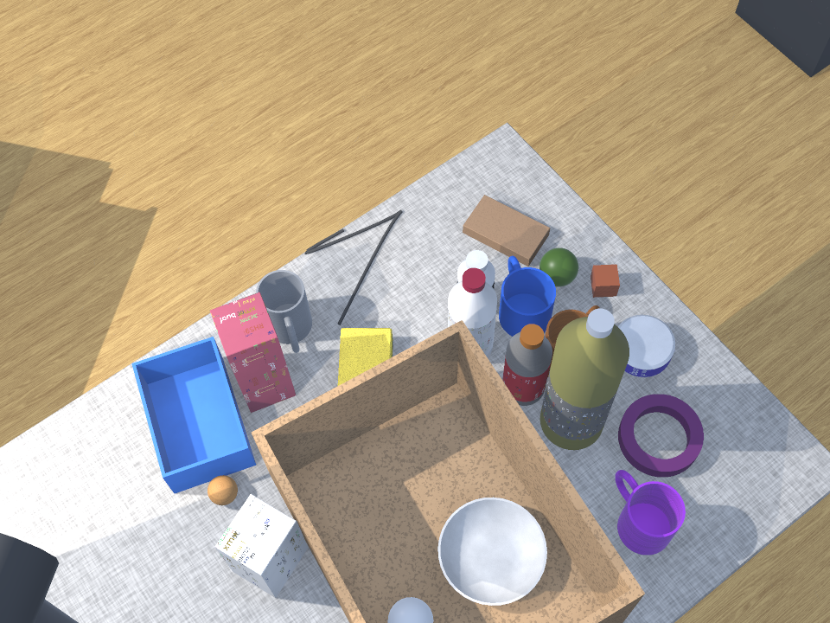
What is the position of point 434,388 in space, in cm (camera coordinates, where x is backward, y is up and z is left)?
(-149.7, -10.5, -2.7)

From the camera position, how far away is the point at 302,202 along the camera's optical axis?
8.513 ft

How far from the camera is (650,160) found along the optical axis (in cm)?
262.5

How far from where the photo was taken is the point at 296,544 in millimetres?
1367

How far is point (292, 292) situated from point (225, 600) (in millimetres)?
434

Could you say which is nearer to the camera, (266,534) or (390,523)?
(266,534)

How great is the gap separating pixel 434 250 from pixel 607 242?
25.9 centimetres

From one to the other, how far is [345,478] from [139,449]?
28.9cm

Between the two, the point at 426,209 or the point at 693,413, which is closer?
the point at 693,413

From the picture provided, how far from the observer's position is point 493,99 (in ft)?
8.92

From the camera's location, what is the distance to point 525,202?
166.3 cm

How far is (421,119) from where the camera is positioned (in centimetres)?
269.5

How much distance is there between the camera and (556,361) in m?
1.30

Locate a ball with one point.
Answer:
[222, 490]

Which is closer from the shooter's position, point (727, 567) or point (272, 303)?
point (727, 567)

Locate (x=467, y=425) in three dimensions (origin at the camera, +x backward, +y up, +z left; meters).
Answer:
(-1.499, -0.157, -0.072)

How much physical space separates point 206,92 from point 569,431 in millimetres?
1673

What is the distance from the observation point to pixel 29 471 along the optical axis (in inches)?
58.55
